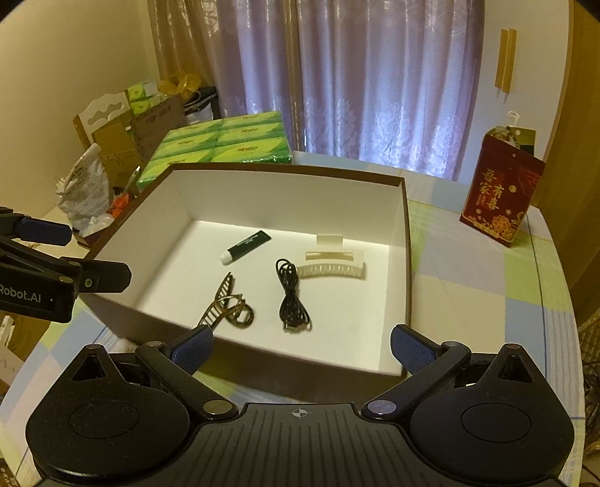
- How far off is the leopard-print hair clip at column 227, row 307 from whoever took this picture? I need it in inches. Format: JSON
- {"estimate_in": 13.3}
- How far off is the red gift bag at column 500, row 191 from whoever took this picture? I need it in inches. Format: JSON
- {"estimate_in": 13.3}
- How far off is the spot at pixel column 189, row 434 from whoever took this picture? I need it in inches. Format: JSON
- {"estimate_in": 1.8}
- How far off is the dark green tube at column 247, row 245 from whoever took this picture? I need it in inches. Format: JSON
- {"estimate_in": 15.9}
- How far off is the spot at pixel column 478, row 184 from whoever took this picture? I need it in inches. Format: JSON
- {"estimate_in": 14.3}
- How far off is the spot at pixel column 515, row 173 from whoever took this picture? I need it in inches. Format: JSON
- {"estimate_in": 11.9}
